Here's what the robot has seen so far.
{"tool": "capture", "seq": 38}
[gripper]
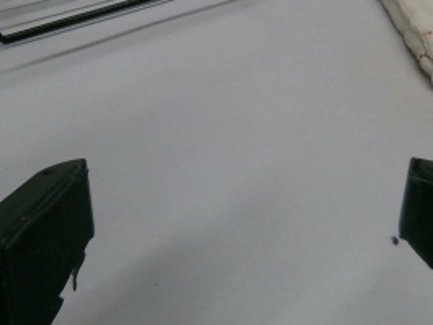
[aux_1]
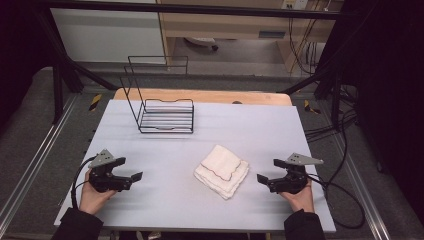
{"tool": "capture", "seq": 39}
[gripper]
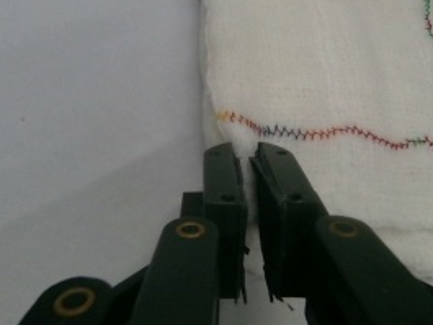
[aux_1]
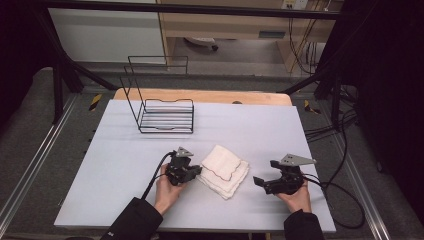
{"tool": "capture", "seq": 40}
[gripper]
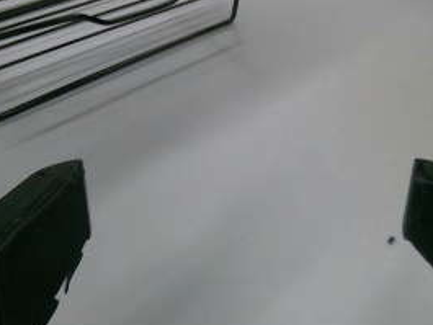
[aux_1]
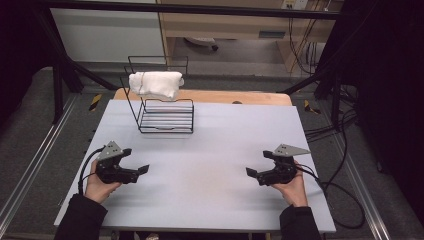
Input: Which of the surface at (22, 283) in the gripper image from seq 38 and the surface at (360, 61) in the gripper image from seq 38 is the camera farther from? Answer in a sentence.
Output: The farther one is the surface at (360, 61) in the gripper image from seq 38.
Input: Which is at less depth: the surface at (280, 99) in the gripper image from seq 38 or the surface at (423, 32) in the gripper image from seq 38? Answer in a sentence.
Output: That would be the surface at (280, 99) in the gripper image from seq 38.
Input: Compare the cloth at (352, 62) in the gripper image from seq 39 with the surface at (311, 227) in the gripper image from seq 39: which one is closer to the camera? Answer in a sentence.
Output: The nearer one is the surface at (311, 227) in the gripper image from seq 39.
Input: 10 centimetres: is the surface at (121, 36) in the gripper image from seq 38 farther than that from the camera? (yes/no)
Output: yes
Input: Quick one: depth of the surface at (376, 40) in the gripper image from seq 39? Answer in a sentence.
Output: It's 13.8 centimetres away.
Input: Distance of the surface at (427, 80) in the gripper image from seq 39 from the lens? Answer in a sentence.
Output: The surface at (427, 80) in the gripper image from seq 39 sits about 13.8 centimetres away.
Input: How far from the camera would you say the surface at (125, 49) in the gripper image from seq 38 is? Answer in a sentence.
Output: The surface at (125, 49) in the gripper image from seq 38 sits about 20.6 centimetres away.
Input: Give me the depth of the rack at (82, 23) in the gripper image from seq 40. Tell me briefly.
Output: Maybe 26.9 centimetres.
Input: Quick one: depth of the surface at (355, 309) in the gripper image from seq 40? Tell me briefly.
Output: Roughly 15.4 centimetres from the viewpoint.
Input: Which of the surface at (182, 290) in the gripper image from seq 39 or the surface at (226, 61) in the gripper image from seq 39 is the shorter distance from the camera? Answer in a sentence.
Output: The closer one is the surface at (182, 290) in the gripper image from seq 39.
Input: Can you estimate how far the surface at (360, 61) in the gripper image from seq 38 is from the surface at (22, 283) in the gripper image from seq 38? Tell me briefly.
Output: 23.2 centimetres
